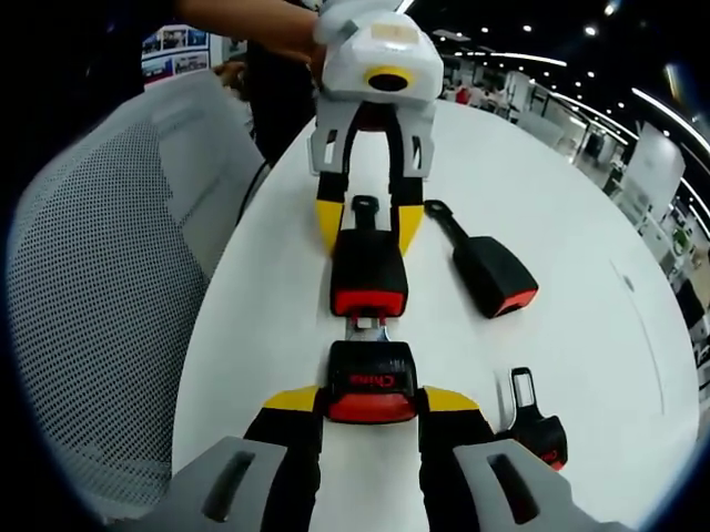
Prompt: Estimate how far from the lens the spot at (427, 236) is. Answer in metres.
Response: Approximately 0.229 metres.

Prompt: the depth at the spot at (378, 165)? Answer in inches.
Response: Approximately 13.0 inches.

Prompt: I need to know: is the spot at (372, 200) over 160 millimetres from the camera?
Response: Yes.

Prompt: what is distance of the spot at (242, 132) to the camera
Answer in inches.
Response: Approximately 10.2 inches.

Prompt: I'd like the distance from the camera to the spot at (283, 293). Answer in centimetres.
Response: Approximately 17.7 centimetres.

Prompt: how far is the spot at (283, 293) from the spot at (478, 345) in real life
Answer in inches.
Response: Approximately 6.1 inches.

